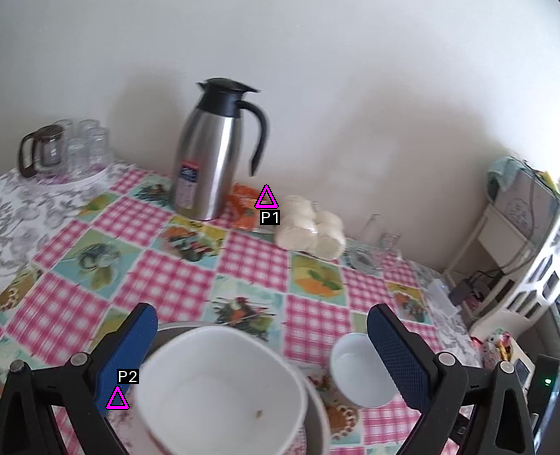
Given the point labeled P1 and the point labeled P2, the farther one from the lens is the point labeled P1.
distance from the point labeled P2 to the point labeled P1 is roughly 59.9 cm
